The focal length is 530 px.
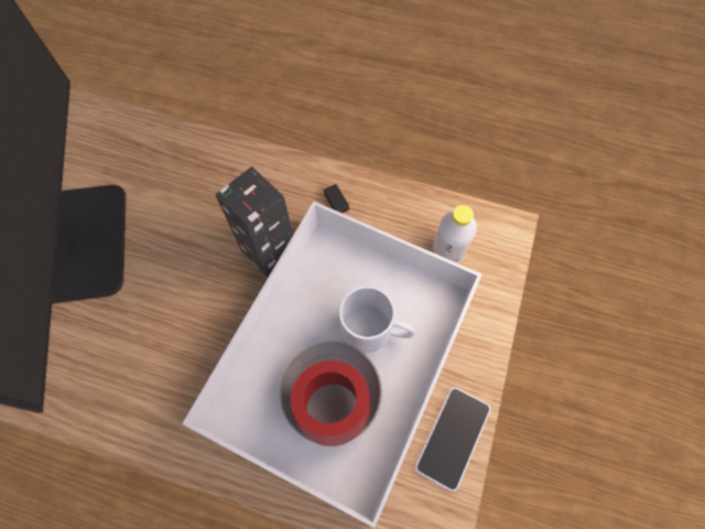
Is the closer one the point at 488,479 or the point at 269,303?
the point at 269,303

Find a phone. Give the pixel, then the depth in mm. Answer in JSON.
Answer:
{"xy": [453, 439], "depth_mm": 803}

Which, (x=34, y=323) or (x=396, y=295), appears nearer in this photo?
(x=34, y=323)

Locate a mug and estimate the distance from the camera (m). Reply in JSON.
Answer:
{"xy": [370, 320], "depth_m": 0.877}

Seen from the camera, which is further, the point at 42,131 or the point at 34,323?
the point at 42,131

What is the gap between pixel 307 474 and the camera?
788mm

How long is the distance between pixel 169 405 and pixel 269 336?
0.187 m

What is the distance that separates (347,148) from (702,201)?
1.311m

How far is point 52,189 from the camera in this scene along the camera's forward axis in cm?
86.6

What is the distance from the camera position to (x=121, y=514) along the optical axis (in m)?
1.518

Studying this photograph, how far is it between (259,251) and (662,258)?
5.207ft

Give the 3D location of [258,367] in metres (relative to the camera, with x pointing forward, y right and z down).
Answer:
(0.850, -0.151, 0.166)

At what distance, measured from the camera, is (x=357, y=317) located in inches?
34.58

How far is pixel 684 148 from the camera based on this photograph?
2012 millimetres

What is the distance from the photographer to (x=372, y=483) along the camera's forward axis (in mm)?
783

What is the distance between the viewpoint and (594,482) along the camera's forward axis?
1.553m

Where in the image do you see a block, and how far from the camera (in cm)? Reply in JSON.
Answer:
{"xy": [336, 198], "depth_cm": 95.1}

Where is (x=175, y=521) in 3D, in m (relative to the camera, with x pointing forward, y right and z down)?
(1.511, -0.505, 0.735)

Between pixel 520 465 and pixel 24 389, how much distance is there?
4.404 ft

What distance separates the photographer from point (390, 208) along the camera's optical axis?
3.172 feet
